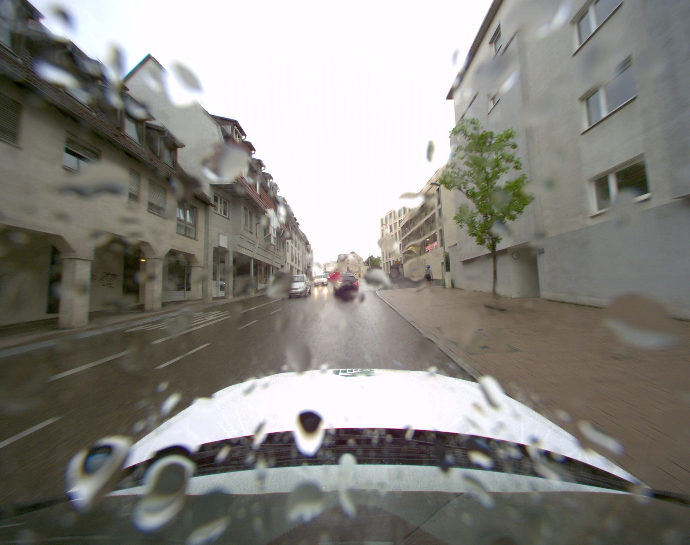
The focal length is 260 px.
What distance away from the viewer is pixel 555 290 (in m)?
9.69

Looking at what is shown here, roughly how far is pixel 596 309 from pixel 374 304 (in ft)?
25.2

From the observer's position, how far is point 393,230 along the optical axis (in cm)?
7911

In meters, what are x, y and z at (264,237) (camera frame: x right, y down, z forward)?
(-7.88, -3.06, 23.81)

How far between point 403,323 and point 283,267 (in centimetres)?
2708

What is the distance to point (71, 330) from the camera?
812 cm

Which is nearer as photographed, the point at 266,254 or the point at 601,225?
the point at 601,225

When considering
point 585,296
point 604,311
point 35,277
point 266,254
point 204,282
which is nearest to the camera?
point 604,311

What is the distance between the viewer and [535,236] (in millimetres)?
10224

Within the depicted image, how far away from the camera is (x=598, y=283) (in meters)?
8.00

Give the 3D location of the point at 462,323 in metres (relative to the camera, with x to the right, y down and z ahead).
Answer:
(3.02, 1.40, 6.90)

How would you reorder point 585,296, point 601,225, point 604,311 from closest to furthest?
1. point 604,311
2. point 601,225
3. point 585,296

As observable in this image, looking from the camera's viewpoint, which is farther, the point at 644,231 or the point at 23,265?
the point at 23,265

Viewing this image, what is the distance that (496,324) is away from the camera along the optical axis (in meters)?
6.56

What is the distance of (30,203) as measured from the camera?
7266mm

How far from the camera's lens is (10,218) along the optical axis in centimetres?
681

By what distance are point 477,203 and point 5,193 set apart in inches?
535

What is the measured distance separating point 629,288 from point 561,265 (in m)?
2.35

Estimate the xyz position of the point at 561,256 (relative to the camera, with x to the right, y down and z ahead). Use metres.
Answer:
(7.69, -0.50, 9.39)

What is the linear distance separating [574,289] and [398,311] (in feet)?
19.7

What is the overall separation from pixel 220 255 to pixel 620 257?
22.2 meters

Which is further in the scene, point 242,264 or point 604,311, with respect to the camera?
point 242,264

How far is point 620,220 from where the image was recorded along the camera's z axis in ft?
24.0
